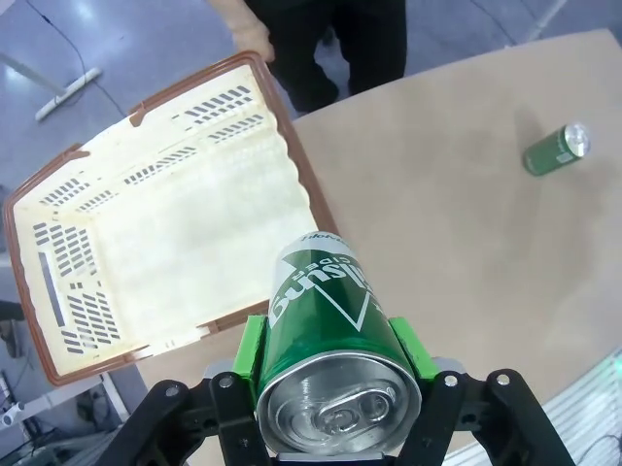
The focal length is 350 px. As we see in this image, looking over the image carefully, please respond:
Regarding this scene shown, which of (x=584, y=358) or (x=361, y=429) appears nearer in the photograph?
(x=361, y=429)

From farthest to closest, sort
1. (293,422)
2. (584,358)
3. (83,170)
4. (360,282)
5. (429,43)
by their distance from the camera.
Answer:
(429,43) > (584,358) > (83,170) > (360,282) > (293,422)

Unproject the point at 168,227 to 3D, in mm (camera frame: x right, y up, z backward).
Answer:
(-221, 19, -524)

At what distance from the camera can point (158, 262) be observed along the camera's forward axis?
1.711 ft

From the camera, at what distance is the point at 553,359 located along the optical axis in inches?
18.68

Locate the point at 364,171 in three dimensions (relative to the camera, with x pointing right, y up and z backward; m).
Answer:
(0.082, 0.101, -0.510)

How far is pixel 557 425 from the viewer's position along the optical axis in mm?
575

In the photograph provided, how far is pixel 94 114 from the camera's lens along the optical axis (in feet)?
4.86

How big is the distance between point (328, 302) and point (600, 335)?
0.65 meters

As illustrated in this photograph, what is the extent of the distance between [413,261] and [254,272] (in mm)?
234

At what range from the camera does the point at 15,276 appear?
325mm

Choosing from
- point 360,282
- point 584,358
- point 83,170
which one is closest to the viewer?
point 360,282

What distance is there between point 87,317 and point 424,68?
1.52 m

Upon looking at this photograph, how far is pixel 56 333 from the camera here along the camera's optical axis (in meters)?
0.36

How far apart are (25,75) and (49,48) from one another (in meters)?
0.59

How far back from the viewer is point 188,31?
4.815 ft

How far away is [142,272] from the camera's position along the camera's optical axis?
52.2 centimetres

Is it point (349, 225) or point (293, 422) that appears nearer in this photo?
point (293, 422)

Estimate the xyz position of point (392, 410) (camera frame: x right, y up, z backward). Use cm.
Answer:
(2.6, -5.3, -9.9)

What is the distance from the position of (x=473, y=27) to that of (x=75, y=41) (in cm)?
219.1

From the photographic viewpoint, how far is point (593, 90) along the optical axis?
0.49 metres

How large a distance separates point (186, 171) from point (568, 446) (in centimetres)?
102.5

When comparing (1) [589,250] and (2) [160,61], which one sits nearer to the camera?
(1) [589,250]
